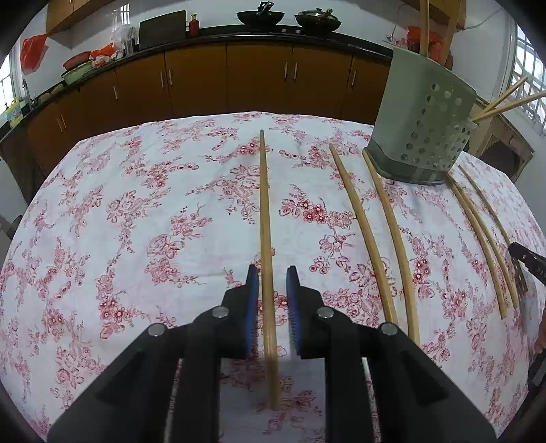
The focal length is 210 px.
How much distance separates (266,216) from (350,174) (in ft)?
0.36

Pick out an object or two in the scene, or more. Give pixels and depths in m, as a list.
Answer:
- green perforated holder (423, 136): 0.163 m
- floral tablecloth (137, 221): 0.151 m
- chopstick (265, 239): 0.150 m

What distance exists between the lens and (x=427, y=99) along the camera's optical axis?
0.13 metres

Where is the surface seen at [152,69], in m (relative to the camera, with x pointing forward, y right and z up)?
(0.866, -0.737, 0.944)

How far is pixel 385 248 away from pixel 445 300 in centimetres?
7.4

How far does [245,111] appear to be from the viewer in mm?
1221

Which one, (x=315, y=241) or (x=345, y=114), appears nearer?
(x=315, y=241)

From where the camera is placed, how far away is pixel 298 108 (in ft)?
4.04

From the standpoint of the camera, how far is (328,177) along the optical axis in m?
0.20

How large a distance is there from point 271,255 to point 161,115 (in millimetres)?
1457

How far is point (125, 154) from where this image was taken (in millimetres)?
215

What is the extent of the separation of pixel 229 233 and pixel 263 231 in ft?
0.08

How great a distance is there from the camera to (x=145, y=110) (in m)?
1.08

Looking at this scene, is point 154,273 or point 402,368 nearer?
point 402,368

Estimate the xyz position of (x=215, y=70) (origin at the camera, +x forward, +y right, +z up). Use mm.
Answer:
(969, -335, 906)

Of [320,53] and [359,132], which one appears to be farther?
[320,53]

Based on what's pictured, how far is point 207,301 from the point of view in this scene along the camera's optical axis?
0.12 meters

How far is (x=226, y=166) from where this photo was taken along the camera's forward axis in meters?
0.20
